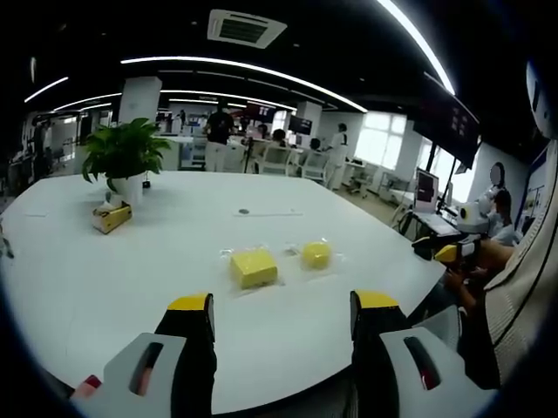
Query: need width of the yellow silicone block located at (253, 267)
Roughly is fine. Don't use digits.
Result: Ninety-six millimetres.
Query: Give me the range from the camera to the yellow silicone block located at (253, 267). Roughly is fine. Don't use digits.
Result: Three hundred seventy-two millimetres.
